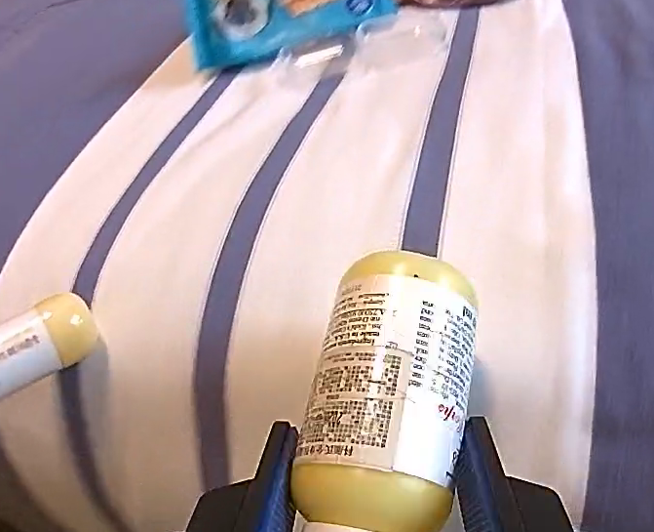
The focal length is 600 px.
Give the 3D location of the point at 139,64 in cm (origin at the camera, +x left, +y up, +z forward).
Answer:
(10.1, 10.7, 29.9)

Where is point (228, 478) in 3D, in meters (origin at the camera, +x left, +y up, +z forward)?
(0.028, -0.059, 0.160)

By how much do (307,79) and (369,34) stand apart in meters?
0.047

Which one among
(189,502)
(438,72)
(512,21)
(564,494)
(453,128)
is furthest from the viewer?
(512,21)

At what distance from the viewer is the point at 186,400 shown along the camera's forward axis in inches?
6.40

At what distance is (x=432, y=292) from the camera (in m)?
0.116

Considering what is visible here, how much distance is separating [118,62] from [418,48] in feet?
0.560

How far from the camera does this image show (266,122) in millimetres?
224

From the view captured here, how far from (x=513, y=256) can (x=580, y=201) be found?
0.028 meters

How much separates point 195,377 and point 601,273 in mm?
113

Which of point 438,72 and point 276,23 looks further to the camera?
point 276,23

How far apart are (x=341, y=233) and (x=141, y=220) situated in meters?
0.072

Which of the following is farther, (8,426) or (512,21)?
(512,21)

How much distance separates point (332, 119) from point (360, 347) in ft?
0.405

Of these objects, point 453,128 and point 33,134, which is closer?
point 453,128

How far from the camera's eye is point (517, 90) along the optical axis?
20.3cm

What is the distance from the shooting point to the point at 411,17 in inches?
10.72

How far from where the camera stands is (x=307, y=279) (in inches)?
6.44

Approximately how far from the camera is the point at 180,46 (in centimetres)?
30.4

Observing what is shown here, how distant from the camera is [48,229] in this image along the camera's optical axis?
211mm

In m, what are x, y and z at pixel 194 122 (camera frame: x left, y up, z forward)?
(0.055, 0.059, 0.239)

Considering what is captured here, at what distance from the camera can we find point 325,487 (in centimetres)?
9.8

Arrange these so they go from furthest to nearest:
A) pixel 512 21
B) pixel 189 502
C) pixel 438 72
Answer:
pixel 512 21, pixel 438 72, pixel 189 502
